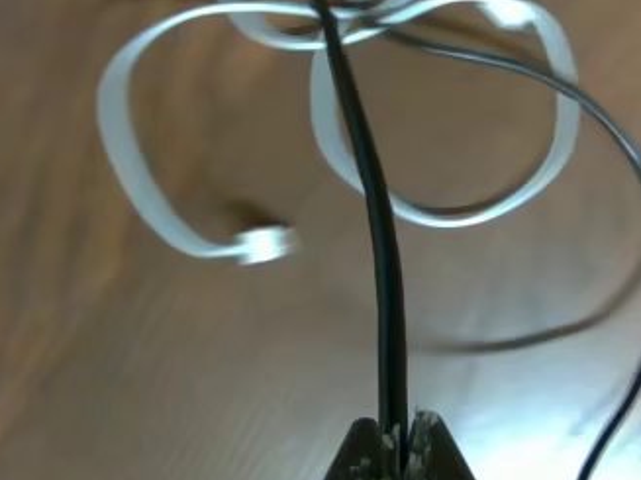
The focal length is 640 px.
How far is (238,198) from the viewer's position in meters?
0.294

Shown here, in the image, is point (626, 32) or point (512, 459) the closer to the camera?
point (626, 32)

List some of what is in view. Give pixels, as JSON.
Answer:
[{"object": "black cord", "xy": [387, 255]}]

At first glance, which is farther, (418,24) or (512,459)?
(512,459)

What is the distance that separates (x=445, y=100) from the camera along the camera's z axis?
287 millimetres

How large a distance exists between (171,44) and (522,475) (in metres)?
0.262

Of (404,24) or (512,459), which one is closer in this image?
(404,24)

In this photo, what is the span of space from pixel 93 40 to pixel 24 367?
15.1 cm

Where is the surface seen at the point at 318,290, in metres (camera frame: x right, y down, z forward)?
(0.000, 0.024, 0.298)

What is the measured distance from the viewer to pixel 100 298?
0.300 meters

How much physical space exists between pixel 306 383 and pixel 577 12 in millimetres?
213

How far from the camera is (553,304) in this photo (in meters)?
0.296

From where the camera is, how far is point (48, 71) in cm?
29.1

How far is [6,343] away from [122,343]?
5.2cm

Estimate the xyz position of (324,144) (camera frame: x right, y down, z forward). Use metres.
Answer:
(0.003, -0.043, 0.290)

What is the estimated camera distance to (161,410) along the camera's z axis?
0.305m

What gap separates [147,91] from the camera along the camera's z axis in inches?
11.42

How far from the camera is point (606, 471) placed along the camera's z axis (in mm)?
304
